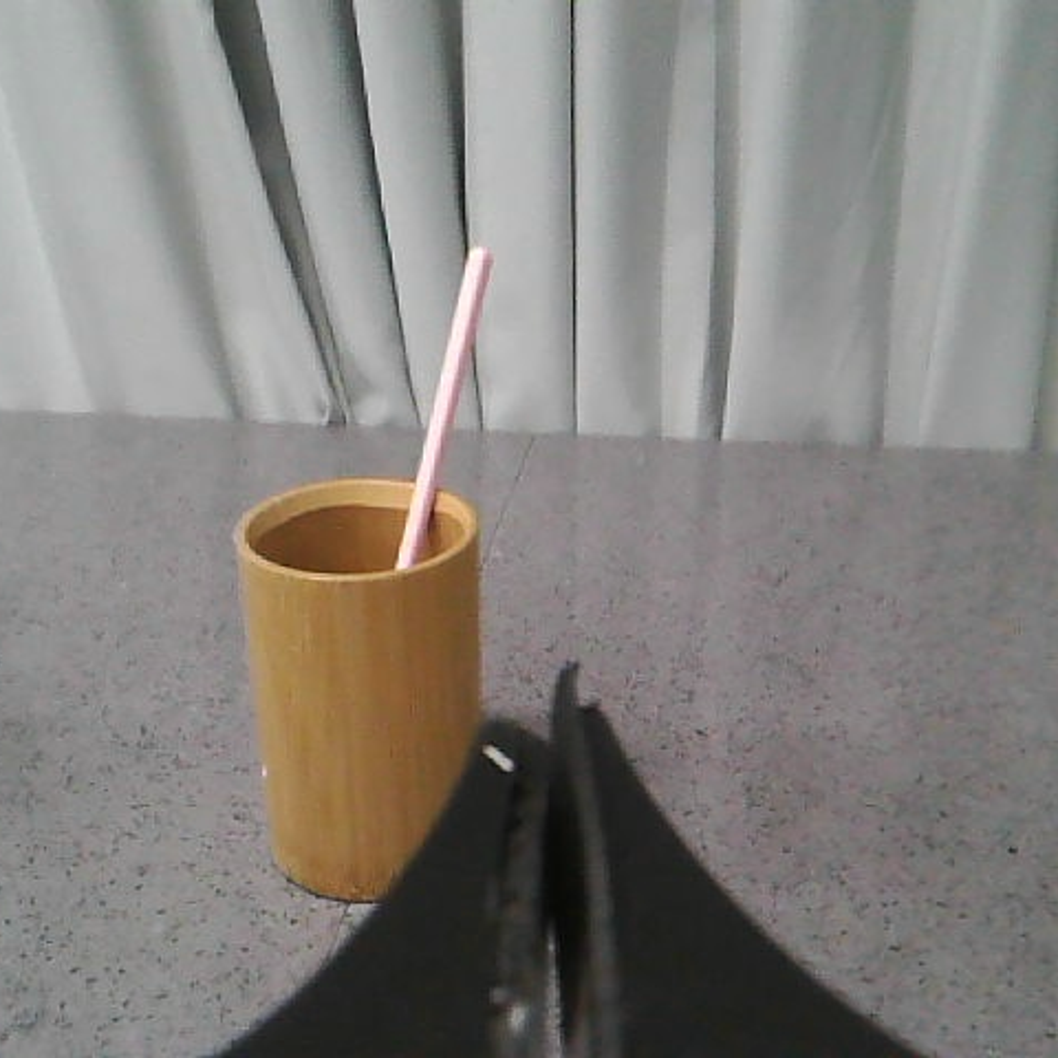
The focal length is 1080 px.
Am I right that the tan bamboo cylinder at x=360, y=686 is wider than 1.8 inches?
yes
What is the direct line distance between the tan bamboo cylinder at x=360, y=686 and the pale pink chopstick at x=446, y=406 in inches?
3.9 inches
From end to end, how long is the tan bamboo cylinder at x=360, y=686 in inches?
5.9 inches
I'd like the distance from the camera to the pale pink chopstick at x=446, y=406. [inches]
14.7 inches
